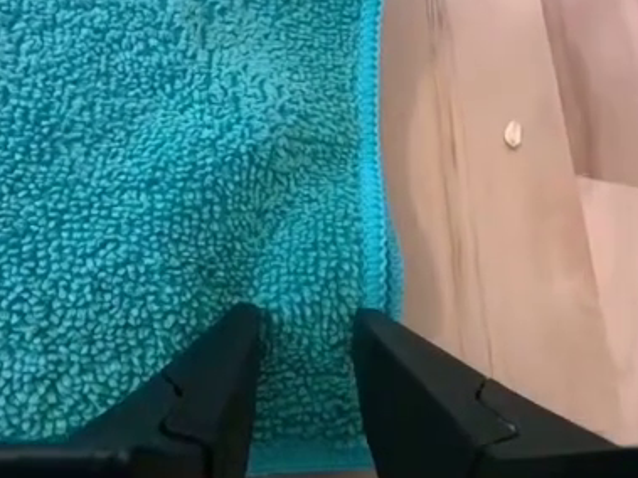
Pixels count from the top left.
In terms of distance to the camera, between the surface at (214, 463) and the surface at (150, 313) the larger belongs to the surface at (150, 313).
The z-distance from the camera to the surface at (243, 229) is 0.111 m.
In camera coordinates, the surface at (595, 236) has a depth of 0.136 m.
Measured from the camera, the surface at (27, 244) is 0.097 m away.
